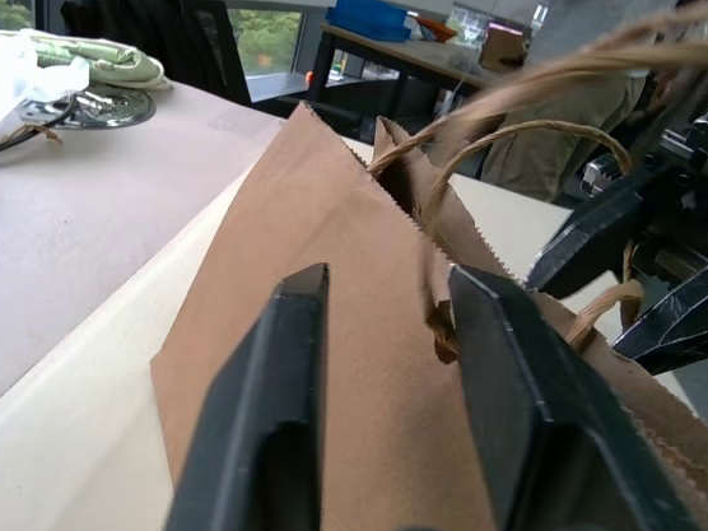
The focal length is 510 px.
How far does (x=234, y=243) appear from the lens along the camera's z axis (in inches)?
8.19

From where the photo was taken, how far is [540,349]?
72mm

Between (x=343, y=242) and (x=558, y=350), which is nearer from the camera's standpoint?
(x=558, y=350)

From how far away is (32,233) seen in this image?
311mm

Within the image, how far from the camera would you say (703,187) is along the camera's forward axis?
6.60 inches

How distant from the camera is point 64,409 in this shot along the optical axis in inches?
8.07

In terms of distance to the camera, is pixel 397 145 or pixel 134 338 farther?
pixel 134 338

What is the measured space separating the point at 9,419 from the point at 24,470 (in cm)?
2.5

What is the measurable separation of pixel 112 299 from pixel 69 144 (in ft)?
0.81

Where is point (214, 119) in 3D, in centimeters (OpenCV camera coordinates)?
(-16.5, -17.2, 58.9)

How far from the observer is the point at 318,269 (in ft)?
0.32

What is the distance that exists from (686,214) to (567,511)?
0.14 m

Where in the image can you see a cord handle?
[538, 125]

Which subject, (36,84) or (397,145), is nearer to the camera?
(397,145)

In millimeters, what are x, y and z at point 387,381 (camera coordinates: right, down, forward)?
(7, 26, 114)

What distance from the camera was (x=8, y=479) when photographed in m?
0.18

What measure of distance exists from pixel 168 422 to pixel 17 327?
0.10 meters

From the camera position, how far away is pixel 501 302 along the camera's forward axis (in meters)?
0.08
